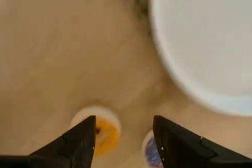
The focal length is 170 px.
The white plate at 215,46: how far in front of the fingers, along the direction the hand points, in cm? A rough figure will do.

~6 cm

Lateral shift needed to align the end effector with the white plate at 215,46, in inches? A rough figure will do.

right by 4 in

